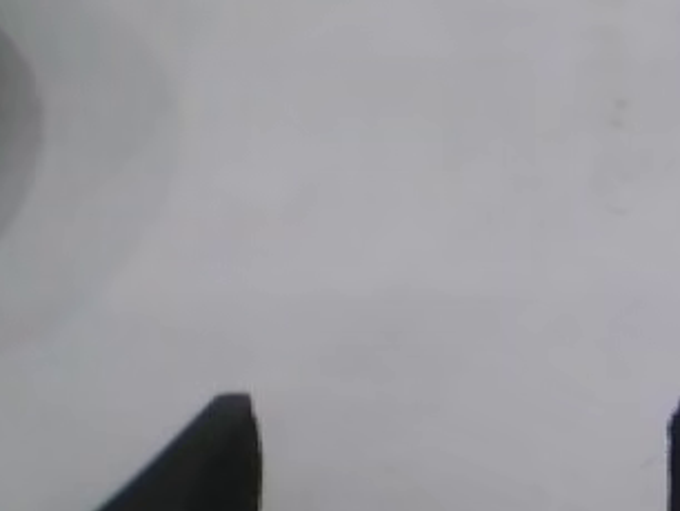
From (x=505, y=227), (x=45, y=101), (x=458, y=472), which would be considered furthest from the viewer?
(x=45, y=101)

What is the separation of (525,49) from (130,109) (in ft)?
0.540

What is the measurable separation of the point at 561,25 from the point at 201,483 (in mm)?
412

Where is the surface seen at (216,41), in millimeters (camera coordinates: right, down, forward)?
(-53, -92, 492)

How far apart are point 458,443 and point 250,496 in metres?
0.249

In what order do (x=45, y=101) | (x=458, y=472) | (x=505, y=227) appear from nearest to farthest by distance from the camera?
(x=458, y=472) → (x=505, y=227) → (x=45, y=101)

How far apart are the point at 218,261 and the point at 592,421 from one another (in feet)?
0.473

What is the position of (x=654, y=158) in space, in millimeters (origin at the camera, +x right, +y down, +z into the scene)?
(121, -37, 428)

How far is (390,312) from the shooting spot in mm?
395

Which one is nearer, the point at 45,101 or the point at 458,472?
the point at 458,472

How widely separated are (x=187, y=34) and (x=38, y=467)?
205 mm

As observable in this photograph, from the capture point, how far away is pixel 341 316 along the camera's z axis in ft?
1.299

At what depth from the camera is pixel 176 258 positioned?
0.419 metres

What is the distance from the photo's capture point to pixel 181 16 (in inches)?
19.87

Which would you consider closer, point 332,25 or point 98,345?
point 98,345

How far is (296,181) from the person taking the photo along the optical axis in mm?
438

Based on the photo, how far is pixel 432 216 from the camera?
421 millimetres

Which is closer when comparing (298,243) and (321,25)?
(298,243)

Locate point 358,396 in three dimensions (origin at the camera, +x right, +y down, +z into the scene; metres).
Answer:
(0.006, 0.046, 0.376)

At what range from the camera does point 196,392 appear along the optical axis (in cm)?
38.3

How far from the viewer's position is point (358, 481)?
357 millimetres

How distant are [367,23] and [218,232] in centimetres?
12.7

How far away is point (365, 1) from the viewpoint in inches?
19.74
